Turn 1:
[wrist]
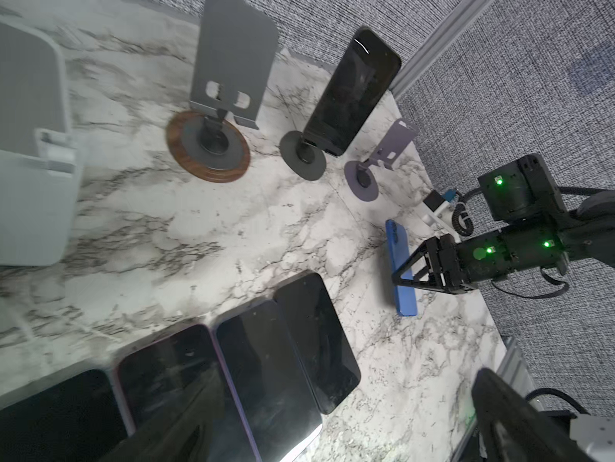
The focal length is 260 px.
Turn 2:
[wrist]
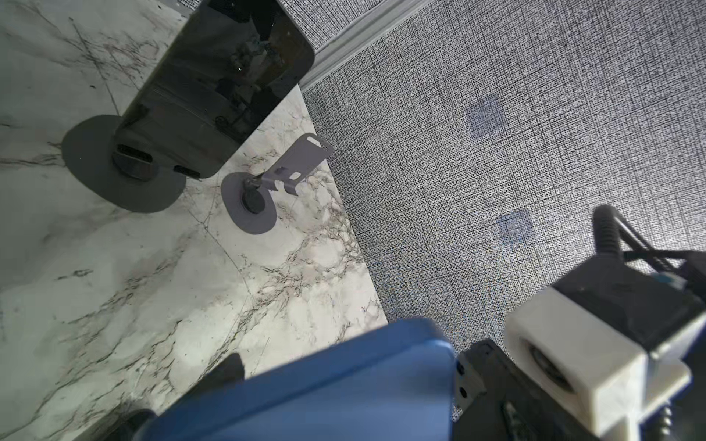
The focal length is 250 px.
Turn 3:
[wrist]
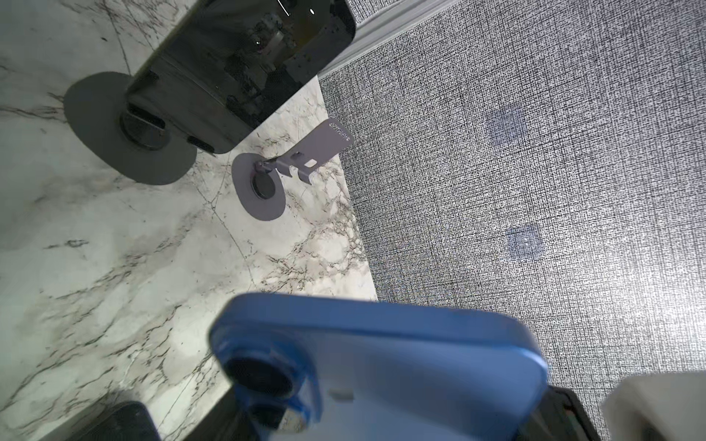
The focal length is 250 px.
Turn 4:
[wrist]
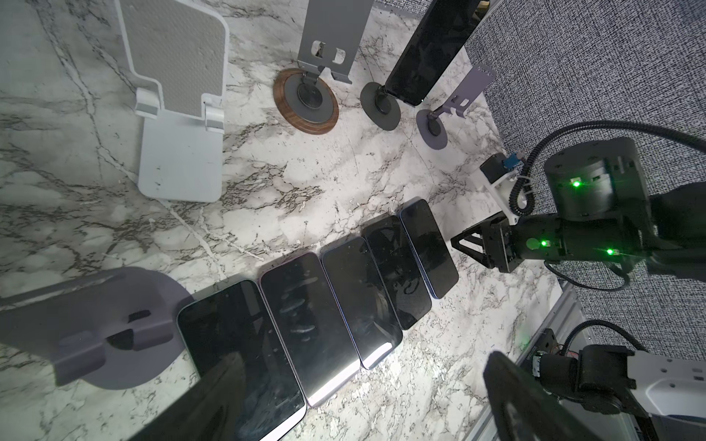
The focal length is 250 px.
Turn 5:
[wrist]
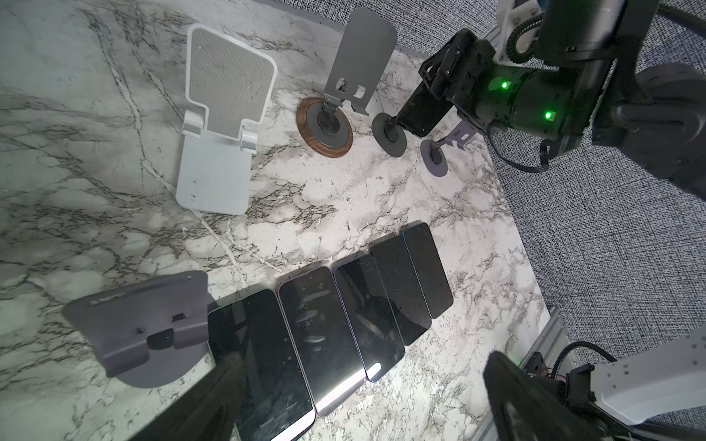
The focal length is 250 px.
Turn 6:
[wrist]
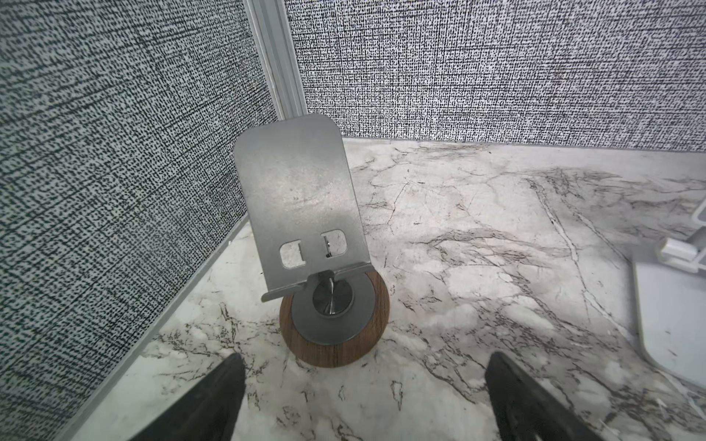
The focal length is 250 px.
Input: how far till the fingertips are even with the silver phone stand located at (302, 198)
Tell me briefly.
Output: That'd be 0.09 m.
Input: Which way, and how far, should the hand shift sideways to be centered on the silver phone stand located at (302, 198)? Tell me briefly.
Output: I'd say 0.04 m left.
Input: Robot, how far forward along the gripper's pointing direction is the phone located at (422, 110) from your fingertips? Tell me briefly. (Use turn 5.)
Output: 0.37 m more.
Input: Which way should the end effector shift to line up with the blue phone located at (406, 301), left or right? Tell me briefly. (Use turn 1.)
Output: Right, that's it.
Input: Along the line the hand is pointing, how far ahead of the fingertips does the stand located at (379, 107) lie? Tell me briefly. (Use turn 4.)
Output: 0.40 m from the fingertips.
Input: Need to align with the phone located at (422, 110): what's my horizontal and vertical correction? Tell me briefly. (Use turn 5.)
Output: Jog 0.10 m right and 0.07 m up.
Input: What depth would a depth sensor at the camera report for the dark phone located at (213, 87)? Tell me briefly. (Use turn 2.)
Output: Approximately 0.17 m.
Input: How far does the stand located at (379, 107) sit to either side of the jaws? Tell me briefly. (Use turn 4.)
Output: Something like 0.03 m right.
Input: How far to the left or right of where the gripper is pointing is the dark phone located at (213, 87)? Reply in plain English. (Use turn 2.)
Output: 0.10 m left to line up with the dark phone located at (213, 87).
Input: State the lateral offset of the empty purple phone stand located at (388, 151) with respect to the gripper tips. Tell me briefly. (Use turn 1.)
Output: Looks like 0.08 m right.
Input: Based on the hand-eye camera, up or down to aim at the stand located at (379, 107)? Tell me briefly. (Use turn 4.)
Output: Needs to go up.
